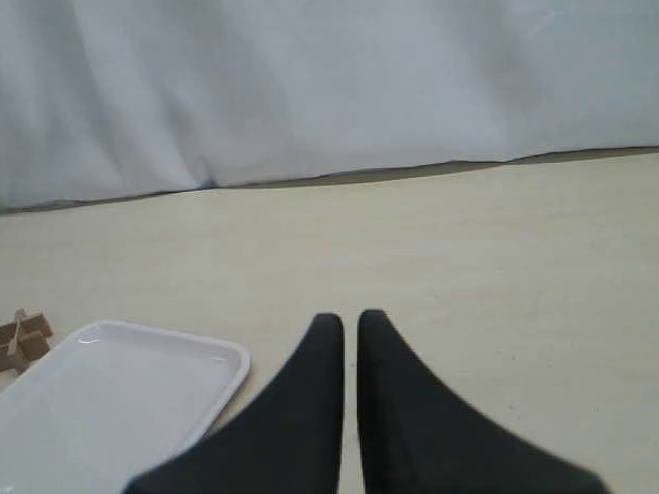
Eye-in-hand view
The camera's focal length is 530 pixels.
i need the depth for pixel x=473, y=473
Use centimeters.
5.7 cm.

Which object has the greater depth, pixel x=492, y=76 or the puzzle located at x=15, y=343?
Pixel x=492, y=76.

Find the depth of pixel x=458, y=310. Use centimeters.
44.4 cm.

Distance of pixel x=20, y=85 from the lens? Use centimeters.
67.9 cm.

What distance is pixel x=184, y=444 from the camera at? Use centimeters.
36.4 cm.

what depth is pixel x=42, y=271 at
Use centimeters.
61.5 cm.

